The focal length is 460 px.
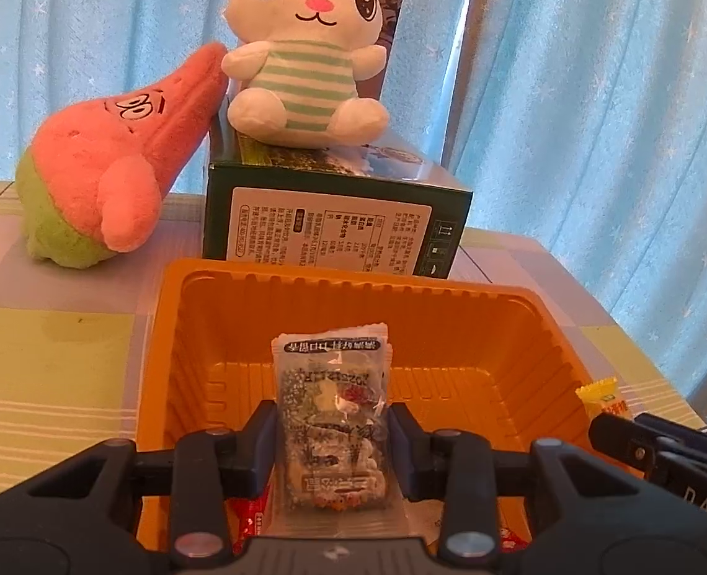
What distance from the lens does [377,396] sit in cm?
15.0

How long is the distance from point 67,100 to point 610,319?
840 millimetres

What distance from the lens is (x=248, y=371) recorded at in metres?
0.308

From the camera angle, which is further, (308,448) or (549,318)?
(549,318)

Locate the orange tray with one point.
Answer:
[199,355]

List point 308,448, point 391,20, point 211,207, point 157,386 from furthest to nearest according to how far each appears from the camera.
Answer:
1. point 391,20
2. point 211,207
3. point 157,386
4. point 308,448

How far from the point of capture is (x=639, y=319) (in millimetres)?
815

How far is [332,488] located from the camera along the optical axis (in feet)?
0.435

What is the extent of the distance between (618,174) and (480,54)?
0.323 meters

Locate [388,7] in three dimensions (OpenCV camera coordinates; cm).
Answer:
(3.5, -26.2, 37.5)

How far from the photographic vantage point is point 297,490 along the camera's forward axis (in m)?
0.134

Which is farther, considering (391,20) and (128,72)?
(128,72)

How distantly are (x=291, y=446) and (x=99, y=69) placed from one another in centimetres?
67.2

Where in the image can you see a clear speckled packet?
(332, 435)

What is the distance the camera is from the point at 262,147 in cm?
32.9

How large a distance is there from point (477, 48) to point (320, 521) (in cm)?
58.6

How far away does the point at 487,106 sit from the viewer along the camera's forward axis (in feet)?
2.154

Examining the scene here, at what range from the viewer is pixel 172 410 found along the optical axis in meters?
0.202

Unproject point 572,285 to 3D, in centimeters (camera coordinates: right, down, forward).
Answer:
(29.3, -0.4, 57.2)
